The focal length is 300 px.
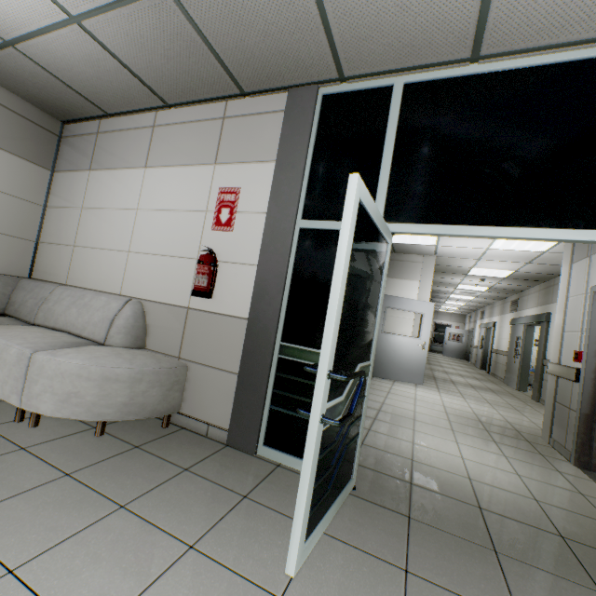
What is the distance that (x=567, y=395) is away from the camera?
395 centimetres

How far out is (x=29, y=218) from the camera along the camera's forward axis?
3.94 meters

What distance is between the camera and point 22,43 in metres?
2.78

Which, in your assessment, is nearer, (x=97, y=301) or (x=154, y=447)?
(x=154, y=447)

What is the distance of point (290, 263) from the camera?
8.62ft

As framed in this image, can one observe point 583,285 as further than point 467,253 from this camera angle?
No

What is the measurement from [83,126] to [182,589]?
5072mm

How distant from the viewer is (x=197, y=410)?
9.21ft

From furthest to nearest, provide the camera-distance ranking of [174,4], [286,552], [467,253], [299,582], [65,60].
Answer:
[467,253] > [65,60] > [174,4] > [286,552] > [299,582]

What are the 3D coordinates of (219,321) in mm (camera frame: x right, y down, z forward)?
(-747, 226, 2830)

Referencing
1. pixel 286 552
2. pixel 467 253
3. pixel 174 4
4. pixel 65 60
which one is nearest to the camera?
pixel 286 552

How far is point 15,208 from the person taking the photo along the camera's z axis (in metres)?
3.79

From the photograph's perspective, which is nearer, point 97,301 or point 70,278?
point 97,301

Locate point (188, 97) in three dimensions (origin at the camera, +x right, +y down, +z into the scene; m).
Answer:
(-1.15, -2.12, 3.14)

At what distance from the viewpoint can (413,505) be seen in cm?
217

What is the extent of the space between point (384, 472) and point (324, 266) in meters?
1.86

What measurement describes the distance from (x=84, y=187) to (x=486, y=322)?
1667 centimetres

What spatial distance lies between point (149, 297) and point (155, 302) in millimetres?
99

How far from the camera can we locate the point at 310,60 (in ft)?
7.98

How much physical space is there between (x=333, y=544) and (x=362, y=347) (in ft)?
3.72

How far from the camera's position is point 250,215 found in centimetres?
283

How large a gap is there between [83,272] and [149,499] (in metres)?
2.98

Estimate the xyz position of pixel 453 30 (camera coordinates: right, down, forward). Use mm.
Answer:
(1052, -1806, 2010)
